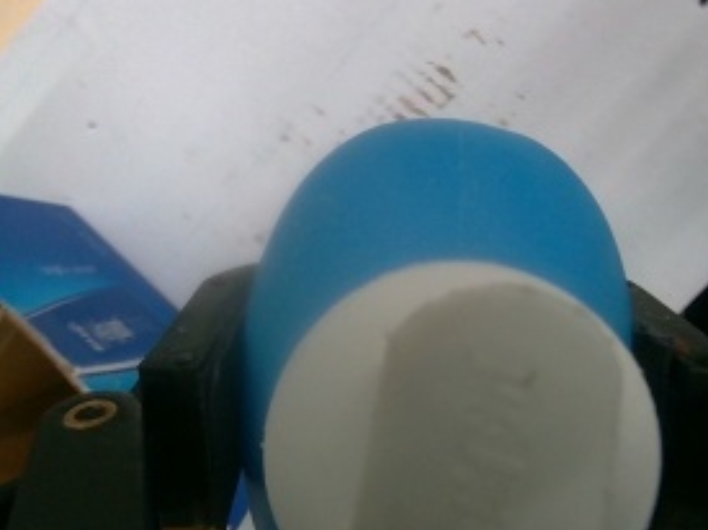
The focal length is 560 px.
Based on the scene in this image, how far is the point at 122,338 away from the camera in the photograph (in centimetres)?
32.4

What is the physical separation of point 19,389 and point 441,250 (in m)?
0.346

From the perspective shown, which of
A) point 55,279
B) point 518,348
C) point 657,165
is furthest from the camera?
point 657,165

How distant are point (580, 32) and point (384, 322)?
406mm

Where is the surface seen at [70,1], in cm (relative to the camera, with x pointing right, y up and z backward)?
(-21.5, 20.1, -42.4)

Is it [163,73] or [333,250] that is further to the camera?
[163,73]

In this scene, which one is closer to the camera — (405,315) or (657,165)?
(405,315)

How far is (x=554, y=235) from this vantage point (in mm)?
76

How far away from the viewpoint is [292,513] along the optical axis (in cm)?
6.1

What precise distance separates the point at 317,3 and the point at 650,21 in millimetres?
236

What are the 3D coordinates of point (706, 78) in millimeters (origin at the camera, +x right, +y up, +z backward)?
(247, 131, -387)

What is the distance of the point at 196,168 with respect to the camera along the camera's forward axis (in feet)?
1.380

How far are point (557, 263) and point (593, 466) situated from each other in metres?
0.026

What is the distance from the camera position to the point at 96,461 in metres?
0.061

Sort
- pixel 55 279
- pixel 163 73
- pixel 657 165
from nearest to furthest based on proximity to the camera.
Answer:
pixel 55 279 < pixel 657 165 < pixel 163 73

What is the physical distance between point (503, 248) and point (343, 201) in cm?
2.3

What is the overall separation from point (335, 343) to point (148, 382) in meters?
0.027

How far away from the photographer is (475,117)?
40.2cm

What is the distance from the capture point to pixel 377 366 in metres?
0.059

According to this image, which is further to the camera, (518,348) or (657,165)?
(657,165)

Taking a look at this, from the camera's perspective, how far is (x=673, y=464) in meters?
0.074

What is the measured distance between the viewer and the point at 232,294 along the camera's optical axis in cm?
9.4

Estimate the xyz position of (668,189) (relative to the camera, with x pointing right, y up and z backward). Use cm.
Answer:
(22.3, 5.4, -39.3)
